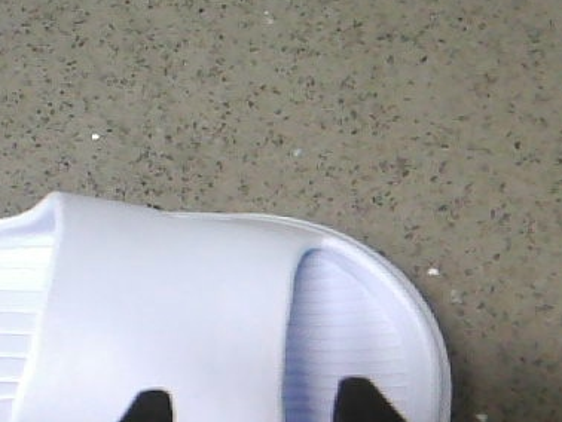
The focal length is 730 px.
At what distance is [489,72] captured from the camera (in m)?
0.298

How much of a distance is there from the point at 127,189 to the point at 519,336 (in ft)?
0.529

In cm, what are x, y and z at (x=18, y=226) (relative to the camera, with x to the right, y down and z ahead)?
(-9.9, 0.6, 27.1)

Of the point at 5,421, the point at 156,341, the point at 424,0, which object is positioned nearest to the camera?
the point at 156,341

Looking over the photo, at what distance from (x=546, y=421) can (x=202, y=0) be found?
228 millimetres

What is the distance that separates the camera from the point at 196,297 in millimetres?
222

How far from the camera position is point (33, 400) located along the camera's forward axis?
0.673 ft

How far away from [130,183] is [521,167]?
154mm

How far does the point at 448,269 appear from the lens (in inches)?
10.33

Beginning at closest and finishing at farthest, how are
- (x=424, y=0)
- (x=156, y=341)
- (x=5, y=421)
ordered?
(x=156, y=341) → (x=5, y=421) → (x=424, y=0)

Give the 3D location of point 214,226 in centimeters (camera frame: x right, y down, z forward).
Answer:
(-2.2, 0.5, 24.3)

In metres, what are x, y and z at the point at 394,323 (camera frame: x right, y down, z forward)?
(0.036, 0.036, 0.232)

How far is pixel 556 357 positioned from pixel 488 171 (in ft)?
0.240

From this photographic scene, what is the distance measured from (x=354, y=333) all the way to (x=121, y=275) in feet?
0.255

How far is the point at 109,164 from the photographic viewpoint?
306 mm

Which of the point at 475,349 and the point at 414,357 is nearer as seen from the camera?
the point at 414,357

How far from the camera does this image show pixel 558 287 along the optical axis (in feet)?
0.833

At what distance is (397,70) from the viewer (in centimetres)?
30.5

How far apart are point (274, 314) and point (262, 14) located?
16.1cm

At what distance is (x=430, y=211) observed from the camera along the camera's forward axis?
27.4 centimetres

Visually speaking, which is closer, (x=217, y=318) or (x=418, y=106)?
(x=217, y=318)

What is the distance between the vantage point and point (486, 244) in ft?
0.868

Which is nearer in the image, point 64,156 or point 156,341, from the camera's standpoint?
point 156,341
